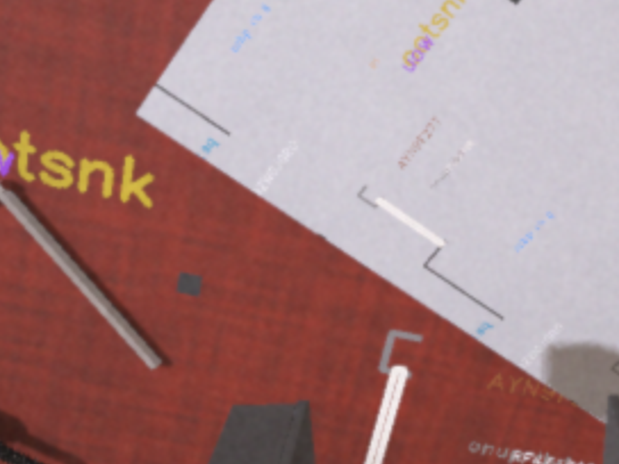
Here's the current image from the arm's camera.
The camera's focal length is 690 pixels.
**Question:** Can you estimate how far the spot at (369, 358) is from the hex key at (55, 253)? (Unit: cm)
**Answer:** 9.1 cm

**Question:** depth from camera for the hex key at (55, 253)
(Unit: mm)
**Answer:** 212 mm

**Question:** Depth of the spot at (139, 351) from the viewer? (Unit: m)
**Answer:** 0.223 m

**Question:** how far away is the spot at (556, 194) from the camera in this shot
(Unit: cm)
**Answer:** 17.0 cm

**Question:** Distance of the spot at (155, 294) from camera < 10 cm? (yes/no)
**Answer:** No

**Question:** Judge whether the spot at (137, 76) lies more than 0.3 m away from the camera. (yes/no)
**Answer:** No

